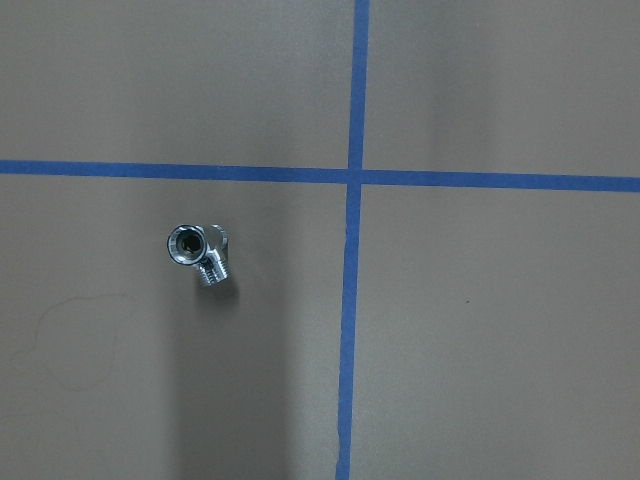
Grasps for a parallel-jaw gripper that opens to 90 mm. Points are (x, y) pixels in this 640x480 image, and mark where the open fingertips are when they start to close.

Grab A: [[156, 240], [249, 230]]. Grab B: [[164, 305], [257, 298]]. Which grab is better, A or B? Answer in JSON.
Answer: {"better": "A", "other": "misses"}

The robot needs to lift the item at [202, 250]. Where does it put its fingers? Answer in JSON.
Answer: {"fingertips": [[173, 264], [238, 242]]}

